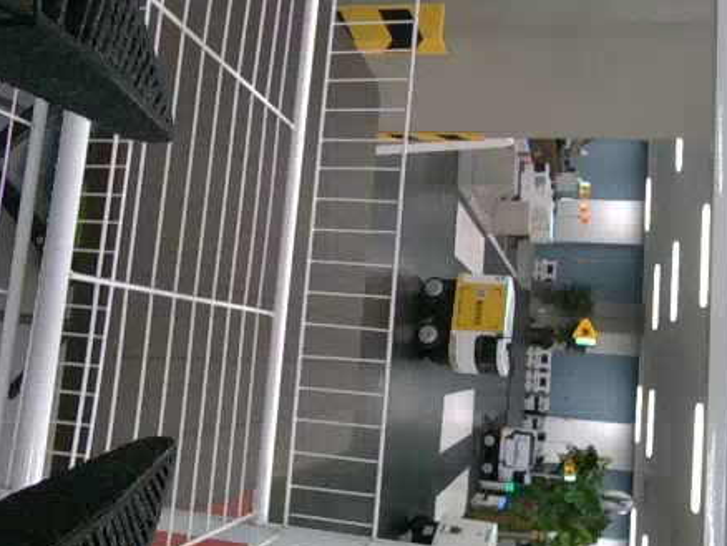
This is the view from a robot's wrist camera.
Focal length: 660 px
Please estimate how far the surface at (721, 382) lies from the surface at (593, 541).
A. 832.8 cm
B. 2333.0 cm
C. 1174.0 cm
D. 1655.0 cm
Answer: A. 832.8 cm
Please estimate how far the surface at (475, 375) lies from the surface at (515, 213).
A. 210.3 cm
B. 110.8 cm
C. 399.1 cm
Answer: A. 210.3 cm
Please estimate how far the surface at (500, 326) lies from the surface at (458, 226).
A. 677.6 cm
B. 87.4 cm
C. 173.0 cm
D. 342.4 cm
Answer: C. 173.0 cm
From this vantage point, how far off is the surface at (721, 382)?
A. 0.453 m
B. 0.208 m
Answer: A. 0.453 m
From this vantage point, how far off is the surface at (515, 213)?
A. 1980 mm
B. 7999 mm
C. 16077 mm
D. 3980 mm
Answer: B. 7999 mm
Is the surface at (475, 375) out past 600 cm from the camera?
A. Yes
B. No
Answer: A. Yes
